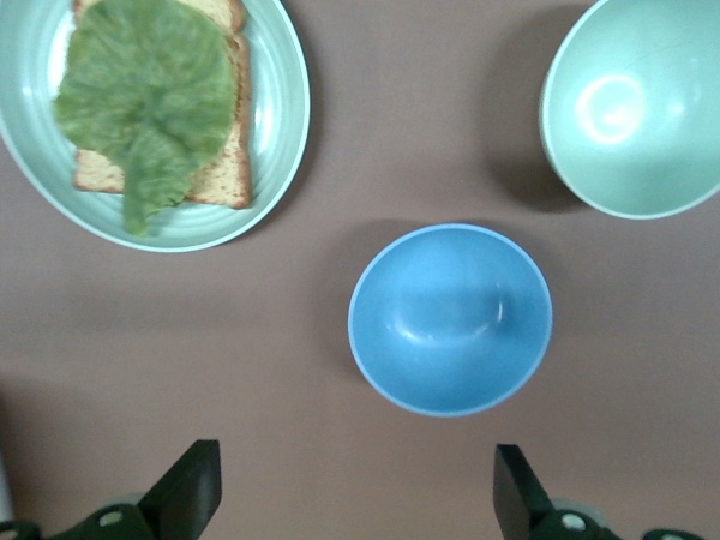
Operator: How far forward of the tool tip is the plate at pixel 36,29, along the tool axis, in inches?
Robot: 5.8 in forward.
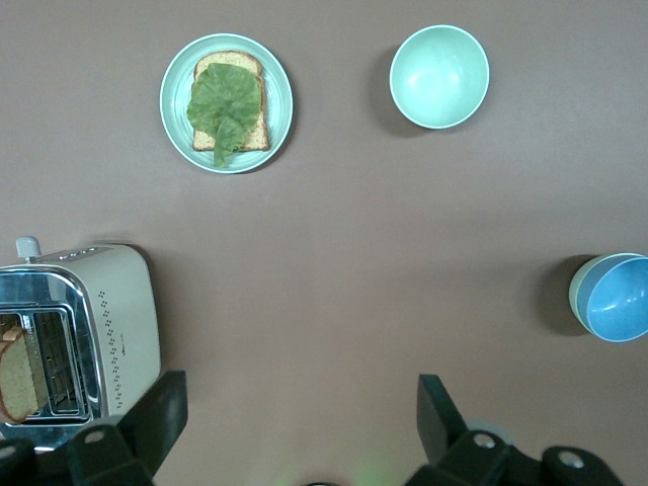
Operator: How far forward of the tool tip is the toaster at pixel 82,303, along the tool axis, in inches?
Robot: 12.2 in forward.
